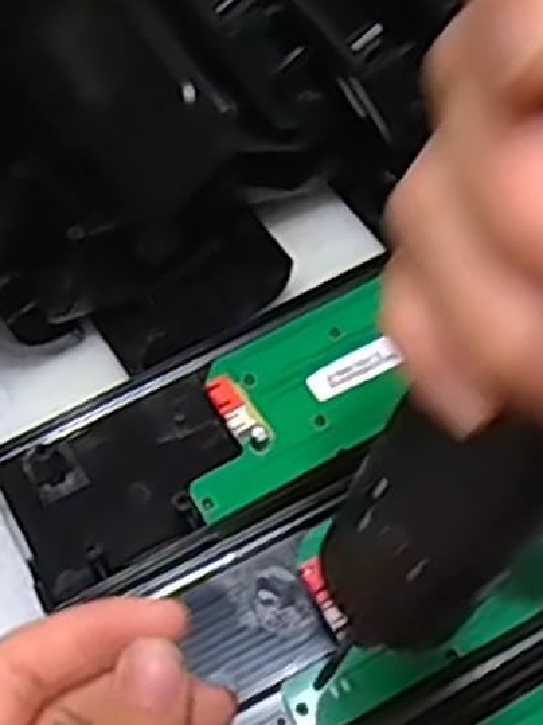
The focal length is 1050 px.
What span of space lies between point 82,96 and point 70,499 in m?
0.133

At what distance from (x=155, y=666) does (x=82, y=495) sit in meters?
0.116

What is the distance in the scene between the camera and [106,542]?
0.327 metres

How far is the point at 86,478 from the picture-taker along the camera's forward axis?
1.125 feet

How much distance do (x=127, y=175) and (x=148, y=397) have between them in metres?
0.075

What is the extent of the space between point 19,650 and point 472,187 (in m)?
0.155

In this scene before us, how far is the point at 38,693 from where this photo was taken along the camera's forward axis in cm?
24.0

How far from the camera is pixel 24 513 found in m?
0.339

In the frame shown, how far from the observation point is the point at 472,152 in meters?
0.145

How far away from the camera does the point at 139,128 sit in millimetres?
337

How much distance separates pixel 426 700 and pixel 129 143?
19.4cm

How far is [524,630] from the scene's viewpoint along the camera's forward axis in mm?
309

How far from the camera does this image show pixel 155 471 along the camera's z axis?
13.46 inches

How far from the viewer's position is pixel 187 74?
321mm

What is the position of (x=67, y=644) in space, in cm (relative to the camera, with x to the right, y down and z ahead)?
(-4.7, 6.5, 24.2)

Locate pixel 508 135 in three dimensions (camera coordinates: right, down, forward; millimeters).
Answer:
(31, -30, 140)

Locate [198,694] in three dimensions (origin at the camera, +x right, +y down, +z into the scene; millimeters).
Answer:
(-17, 75, 240)
